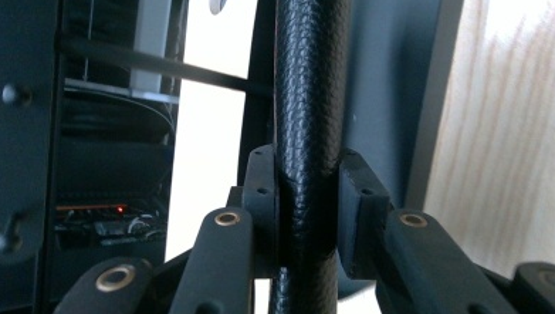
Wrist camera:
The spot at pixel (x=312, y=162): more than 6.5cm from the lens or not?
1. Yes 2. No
1. Yes
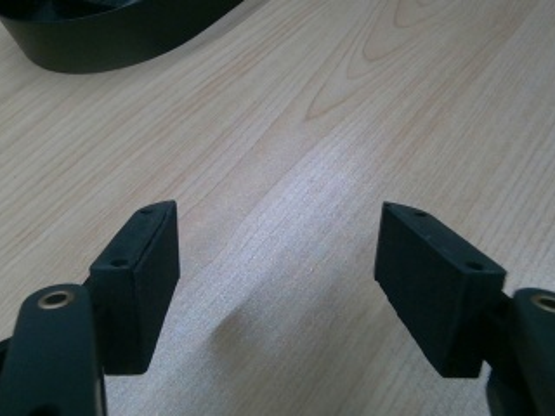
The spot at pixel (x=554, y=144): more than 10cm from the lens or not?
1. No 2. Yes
2. Yes
